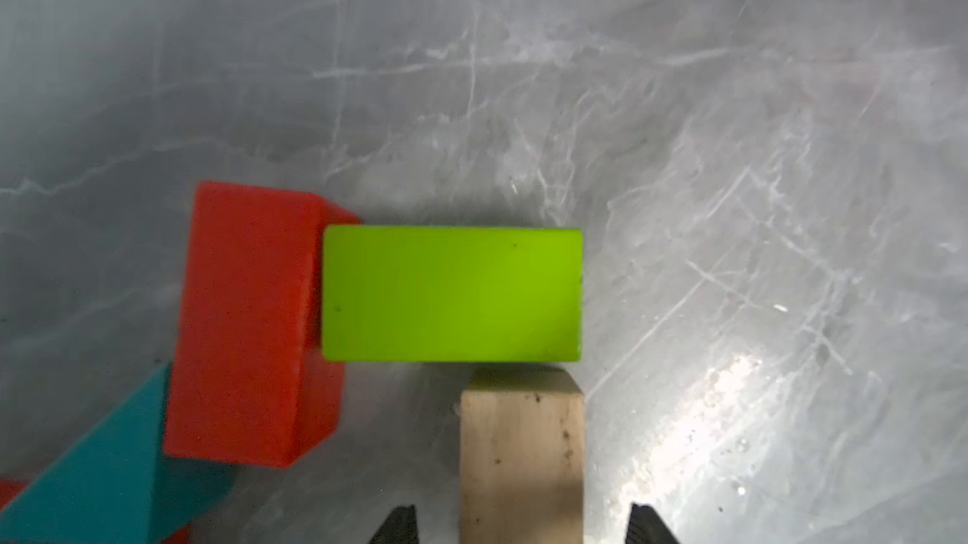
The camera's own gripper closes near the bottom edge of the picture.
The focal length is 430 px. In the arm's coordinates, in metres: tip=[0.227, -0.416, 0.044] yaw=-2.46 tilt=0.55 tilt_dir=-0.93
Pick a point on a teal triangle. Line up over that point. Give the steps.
Teal triangle: pixel (102, 496)
Going straight down, the gripper lands at: (538, 526)
Offset right in the image ~ -0.097 m
Offset up in the image ~ 0.007 m
Image right, in the arm's axes = (cos(yaw), sin(yaw)) = (cos(-2.46), sin(-2.46)) = (-0.777, -0.630)
Image up, in the arm's axes = (-sin(yaw), cos(yaw)) = (0.630, -0.777)
Move = offset right * image right + offset up * image up = -0.097 * (-0.777, -0.630) + 0.007 * (0.630, -0.777) = (0.080, 0.056) m
Goal = tip + move = (0.227, -0.416) + (0.080, 0.056) = (0.307, -0.360) m
Distance to move = sqrt(0.080**2 + 0.056**2) = 0.098 m
Lined up already (within 0.02 m)? 0.098 >= 0.02, so no
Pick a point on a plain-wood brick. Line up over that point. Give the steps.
Plain-wood brick: pixel (521, 496)
Going straight down, the gripper lands at: (538, 526)
Offset right in the image ~ -0.003 m
Offset up in the image ~ 0.009 m
Image right, in the arm's axes = (cos(yaw), sin(yaw)) = (cos(-2.46), sin(-2.46)) = (-0.777, -0.630)
Image up, in the arm's axes = (-sin(yaw), cos(yaw)) = (0.630, -0.777)
Move = offset right * image right + offset up * image up = -0.003 * (-0.777, -0.630) + 0.009 * (0.630, -0.777) = (0.008, -0.005) m
Goal = tip + move = (0.227, -0.416) + (0.008, -0.005) = (0.235, -0.421) m
Distance to move = sqrt(0.008**2 + (-0.005)**2) = 0.009 m
Lined up already (within 0.02 m)? 0.009 < 0.02, so yes
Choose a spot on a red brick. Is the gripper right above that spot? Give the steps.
Red brick: pixel (248, 324)
Going straight down, the gripper lands at: (538, 526)
Offset right in the image ~ -0.065 m
Offset up in the image ~ 0.042 m
Image right, in the arm's axes = (cos(yaw), sin(yaw)) = (cos(-2.46), sin(-2.46)) = (-0.777, -0.630)
Image up, in the arm's axes = (-sin(yaw), cos(yaw)) = (0.630, -0.777)
Move = offset right * image right + offset up * image up = -0.065 * (-0.777, -0.630) + 0.042 * (0.630, -0.777) = (0.077, 0.008) m
Goal = tip + move = (0.227, -0.416) + (0.077, 0.008) = (0.304, -0.408) m
Distance to move = sqrt(0.077**2 + 0.008**2) = 0.077 m
Lined up (within 0.02 m)? 0.077 >= 0.02, so no
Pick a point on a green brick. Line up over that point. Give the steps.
Green brick: pixel (451, 294)
Going straight down, the gripper lands at: (538, 526)
Offset right in the image ~ -0.019 m
Offset up in the image ~ 0.048 m
Image right, in the arm's axes = (cos(yaw), sin(yaw)) = (cos(-2.46), sin(-2.46)) = (-0.777, -0.630)
Image up, in the arm's axes = (-sin(yaw), cos(yaw)) = (0.630, -0.777)
Move = offset right * image right + offset up * image up = -0.019 * (-0.777, -0.630) + 0.048 * (0.630, -0.777) = (0.045, -0.025) m
Goal = tip + move = (0.227, -0.416) + (0.045, -0.025) = (0.272, -0.441) m
Distance to move = sqrt(0.045**2 + (-0.025)**2) = 0.051 m
Lined up already (within 0.02 m)? 0.051 >= 0.02, so no
